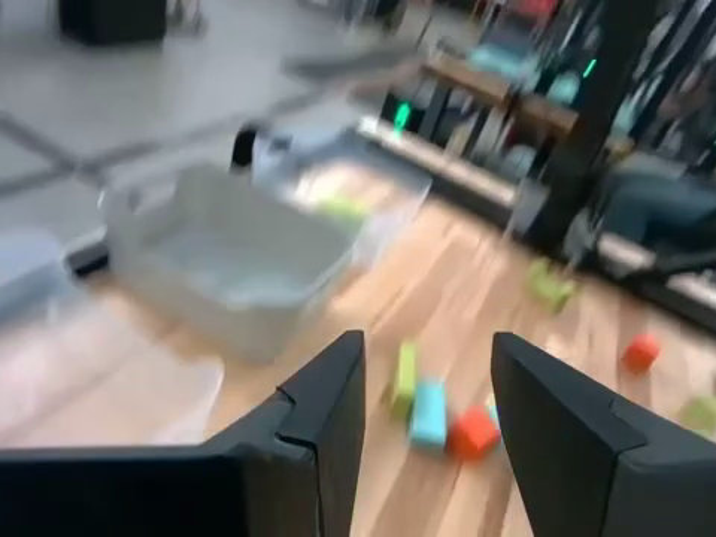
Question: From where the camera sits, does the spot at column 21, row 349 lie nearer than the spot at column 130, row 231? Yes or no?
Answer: Yes

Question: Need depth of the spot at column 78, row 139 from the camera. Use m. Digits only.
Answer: 2.275

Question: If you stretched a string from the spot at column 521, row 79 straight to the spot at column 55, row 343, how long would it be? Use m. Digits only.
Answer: 1.816

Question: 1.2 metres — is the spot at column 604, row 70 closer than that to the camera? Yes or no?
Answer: Yes

